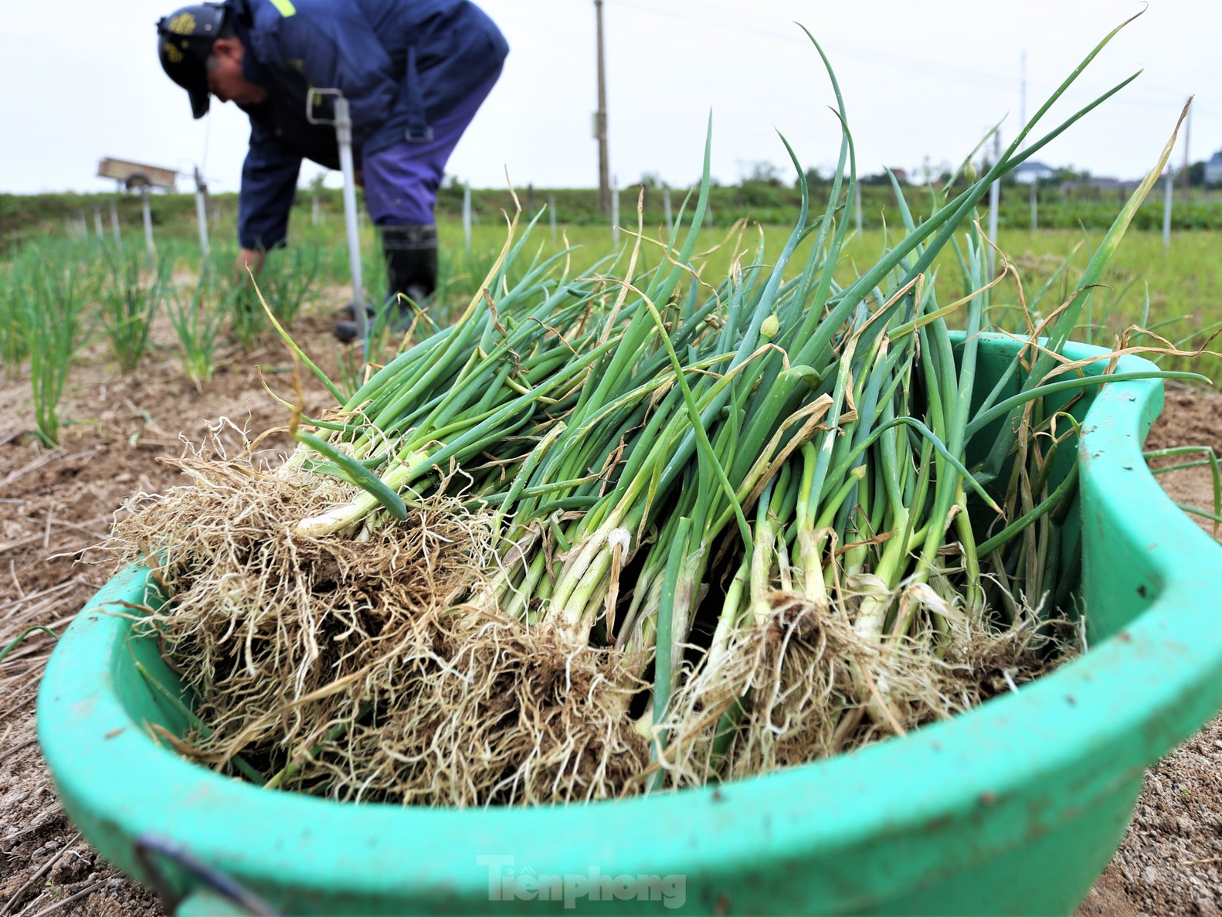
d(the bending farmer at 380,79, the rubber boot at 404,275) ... 0.4m
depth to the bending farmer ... 2.1m
